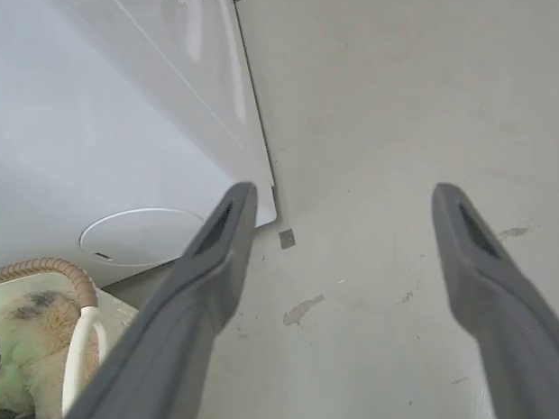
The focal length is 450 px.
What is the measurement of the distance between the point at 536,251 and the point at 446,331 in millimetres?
110

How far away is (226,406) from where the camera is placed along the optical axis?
1.453 feet

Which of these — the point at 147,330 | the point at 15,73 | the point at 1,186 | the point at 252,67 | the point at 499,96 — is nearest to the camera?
the point at 147,330

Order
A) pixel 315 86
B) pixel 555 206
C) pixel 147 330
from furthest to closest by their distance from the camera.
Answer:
pixel 315 86 > pixel 555 206 > pixel 147 330

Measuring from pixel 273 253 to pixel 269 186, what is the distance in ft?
0.24

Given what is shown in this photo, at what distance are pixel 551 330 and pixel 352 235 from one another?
0.40m

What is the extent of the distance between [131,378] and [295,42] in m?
0.61

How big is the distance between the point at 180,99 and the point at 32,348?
25.0 centimetres

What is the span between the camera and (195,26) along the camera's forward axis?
0.45 metres

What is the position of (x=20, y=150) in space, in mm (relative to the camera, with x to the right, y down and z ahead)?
(-170, -40, 308)

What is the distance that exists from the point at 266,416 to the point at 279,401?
18 millimetres

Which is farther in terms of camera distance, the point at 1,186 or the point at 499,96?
the point at 499,96

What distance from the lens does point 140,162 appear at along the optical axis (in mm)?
342

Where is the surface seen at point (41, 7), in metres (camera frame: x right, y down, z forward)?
(-0.118, -0.101, 0.225)

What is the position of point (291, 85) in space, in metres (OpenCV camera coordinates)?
(0.017, -0.169, 0.588)

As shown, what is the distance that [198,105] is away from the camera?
37.0 centimetres

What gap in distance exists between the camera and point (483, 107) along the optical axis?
46.1cm

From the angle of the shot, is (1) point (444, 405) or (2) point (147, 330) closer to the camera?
(2) point (147, 330)

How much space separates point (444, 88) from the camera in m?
0.49

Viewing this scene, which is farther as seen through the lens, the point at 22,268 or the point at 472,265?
the point at 22,268

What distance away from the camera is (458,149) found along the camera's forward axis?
454 mm

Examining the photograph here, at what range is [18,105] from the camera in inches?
10.84

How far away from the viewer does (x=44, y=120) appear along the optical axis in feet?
0.95
